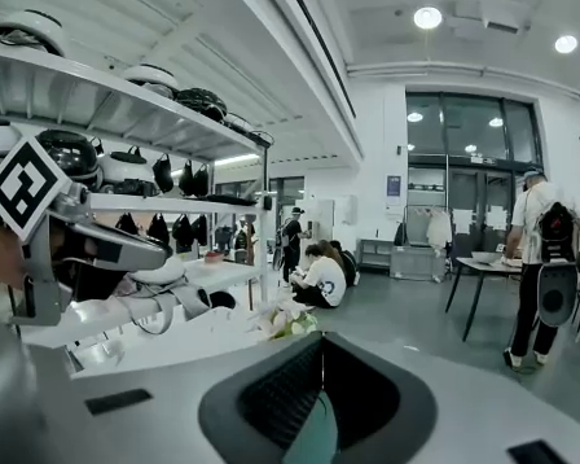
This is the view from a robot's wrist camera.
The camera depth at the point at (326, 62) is 1.7 m.
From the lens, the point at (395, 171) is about 3.8 m away.
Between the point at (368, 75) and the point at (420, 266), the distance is 4.6 m.
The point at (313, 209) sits 4.3 m from the camera.
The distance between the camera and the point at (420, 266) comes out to 3.3 m.
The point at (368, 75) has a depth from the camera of 3.8 m.
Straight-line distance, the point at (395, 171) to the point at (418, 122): 1.5 m.
